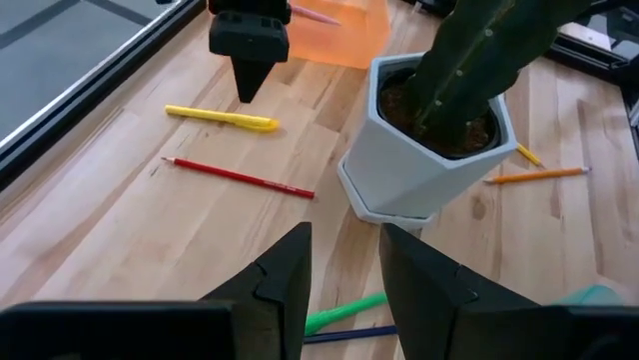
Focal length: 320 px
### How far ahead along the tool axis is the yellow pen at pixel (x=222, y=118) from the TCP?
0.302 m

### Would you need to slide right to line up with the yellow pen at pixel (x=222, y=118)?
no

